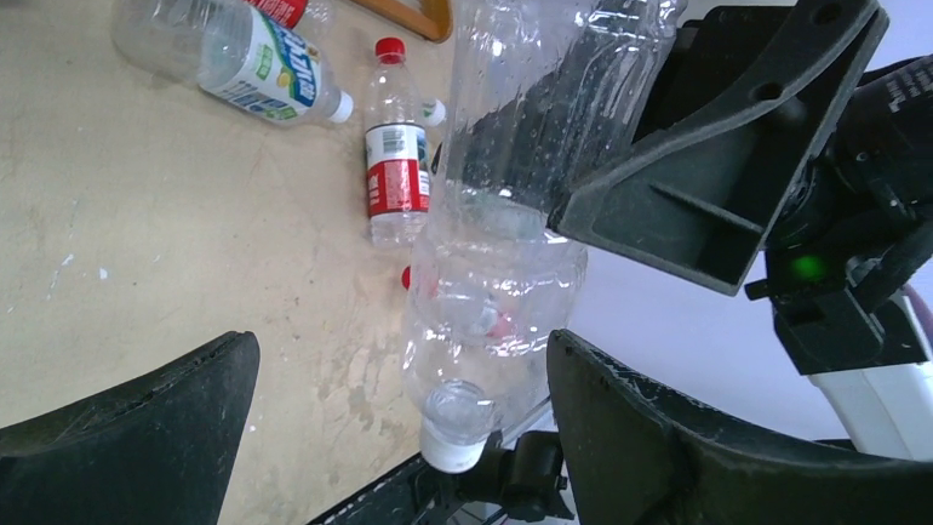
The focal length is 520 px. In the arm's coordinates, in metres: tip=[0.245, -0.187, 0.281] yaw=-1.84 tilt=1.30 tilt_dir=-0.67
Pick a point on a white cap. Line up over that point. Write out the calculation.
White cap: at (450, 457)
Spot straight below the gripper: (31, 360)
Gap right in the image ≈ 0.085 m
Gap up in the image ≈ -0.044 m
Image right, in the arm's axes = (cos(yaw), sin(yaw)) = (cos(-1.84), sin(-1.84)) = (-0.266, -0.964)
Image up, in the arm's axes = (-sin(yaw), cos(yaw)) = (0.964, -0.266)
Move = gap right * image right + gap up * image up = 0.085 * (-0.266, -0.964) + (-0.044) * (0.964, -0.266) = (-0.065, -0.070) m
New position = tip + move = (0.245, -0.187) + (-0.065, -0.070) = (0.180, -0.257) m
Distance to move = sqrt((-0.065)^2 + (-0.070)^2) = 0.096 m
Lined up before the move (within 0.02 m)? 0.096 >= 0.02, so no
